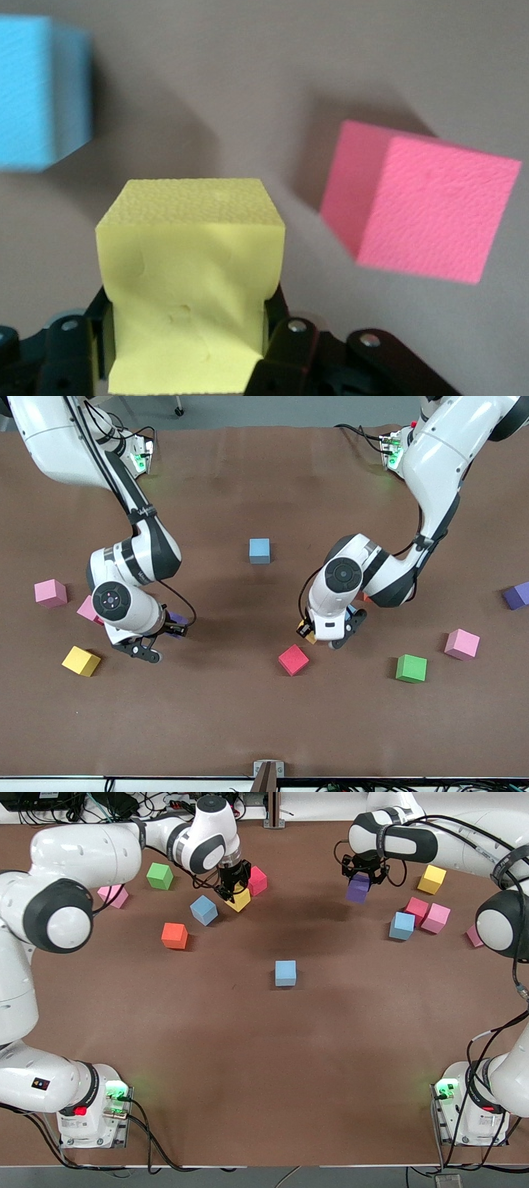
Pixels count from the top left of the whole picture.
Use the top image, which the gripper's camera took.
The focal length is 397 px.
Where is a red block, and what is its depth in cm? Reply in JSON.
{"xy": [418, 204], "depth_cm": 17.0}
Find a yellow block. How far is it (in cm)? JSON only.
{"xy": [190, 284], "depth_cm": 12.6}
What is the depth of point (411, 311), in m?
0.252
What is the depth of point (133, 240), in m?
0.123
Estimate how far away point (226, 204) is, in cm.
14.1
